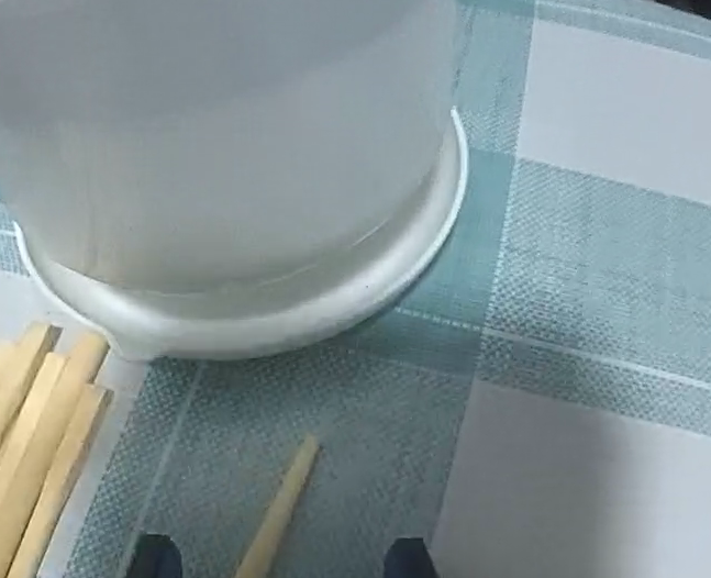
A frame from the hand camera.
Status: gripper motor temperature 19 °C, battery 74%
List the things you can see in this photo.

A pale container on a white rimmed base, several light wooden sticks, a checked cloth and two dark gripper tips.

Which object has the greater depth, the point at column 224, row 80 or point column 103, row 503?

That's point column 103, row 503.

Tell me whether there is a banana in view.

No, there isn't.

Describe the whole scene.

A pale, rounded container with a white rimmed base stands on a green and white checked cloth. A group of light wooden sticks lies at the left, and another stick lies between two dark gripper tips at the bottom edge.

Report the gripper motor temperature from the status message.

19 °C

